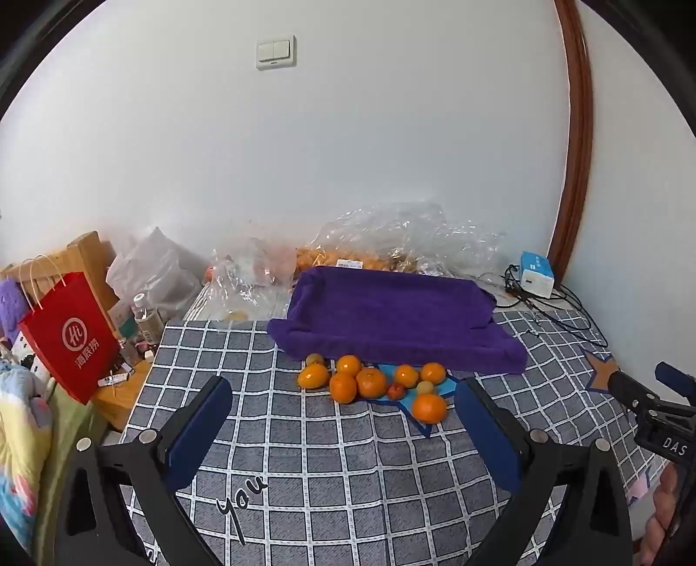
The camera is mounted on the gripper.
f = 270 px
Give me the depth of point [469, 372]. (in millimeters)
359

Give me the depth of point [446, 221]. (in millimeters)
581

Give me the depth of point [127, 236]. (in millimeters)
615

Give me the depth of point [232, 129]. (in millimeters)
487

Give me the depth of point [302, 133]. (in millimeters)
505

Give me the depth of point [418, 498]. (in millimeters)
215

